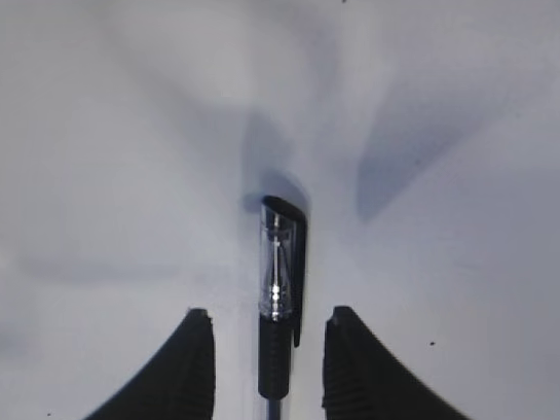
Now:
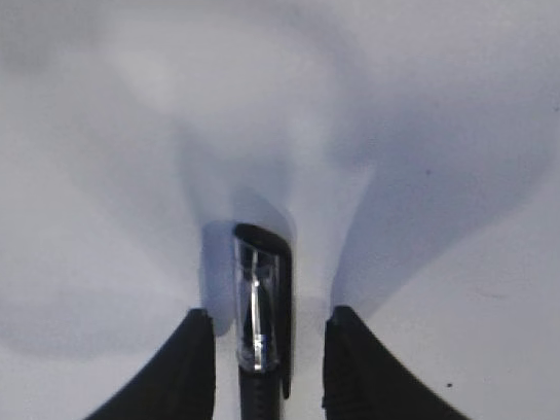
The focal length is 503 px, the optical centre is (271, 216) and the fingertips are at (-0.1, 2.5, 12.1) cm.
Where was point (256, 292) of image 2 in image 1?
[277, 250]
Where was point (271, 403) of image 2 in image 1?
[284, 346]
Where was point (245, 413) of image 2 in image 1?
[261, 354]
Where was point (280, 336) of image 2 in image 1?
[294, 289]
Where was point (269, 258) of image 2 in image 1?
[289, 224]
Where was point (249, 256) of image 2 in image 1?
[272, 221]
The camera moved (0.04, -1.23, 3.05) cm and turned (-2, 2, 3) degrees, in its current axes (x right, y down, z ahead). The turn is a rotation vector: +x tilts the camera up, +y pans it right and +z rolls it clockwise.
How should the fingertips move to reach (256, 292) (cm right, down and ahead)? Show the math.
Same point in image 1: (277, 250)
Lens distortion: small
Without the rotation = (277, 250) rotated by (2, -2, -3) degrees = (261, 233)
Parallax in y = 233 - 292 = -59 px
Pixels from centre = 233 - 216 = 17 px
Depth = (focal length * move down - pixels from centre * move ahead) / parallax = (503 * (-1.23) - 17 * 3.05) / (-59) = (-618.69 - 51.85) / (-59) = -670.54 / (-59) = 11.4 cm
Right of the camera = (x - centre x) * depth / focal length = (256 - 271) * 11.4 / 503 = -0.3 cm
Down from the camera = (y - centre y) * depth / focal length = (292 - 216) * 11.4 / 503 = 1.7 cm
Offset = (right, down, depth) - fingertips = (-0.3, 1.7, 11.4) - (-0.1, 2.5, 12.1) = (-0.2, -0.8, -0.7) cm
Would the fingertips close on that exact spot? maybe
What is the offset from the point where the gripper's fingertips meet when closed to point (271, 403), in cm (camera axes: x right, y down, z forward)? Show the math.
Same point in image 1: (284, 346)
Lens distortion: small
Without the rotation = (284, 346) rotated by (2, -2, -3) degrees = (273, 327)
Parallax in y = 327 - 403 = -76 px
Pixels from centre = 327 - 216 = 111 px
Depth = (focal length * move down - pixels from centre * move ahead) / parallax = (503 * (-1.23) - 111 * 3.05) / (-76) = (-618.69 - 338.55) / (-76) = -957.24 / (-76) = 12.6 cm
Right of the camera = (x - centre x) * depth / focal length = (271 - 271) * 12.6 / 503 = 0.0 cm
Down from the camera = (y - centre y) * depth / focal length = (403 - 216) * 12.6 / 503 = 4.7 cm
Offset = (right, down, depth) - fingertips = (0.0, 4.7, 12.6) - (-0.1, 2.5, 12.1) = (0.1, 2.2, 0.5) cm
Would the fingertips close on that exact spot? no
